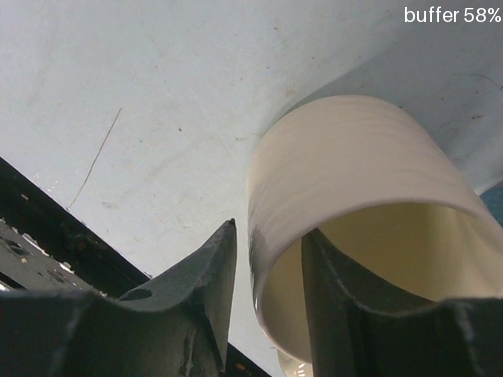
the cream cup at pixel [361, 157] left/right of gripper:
right
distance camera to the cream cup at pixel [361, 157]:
4.5 in
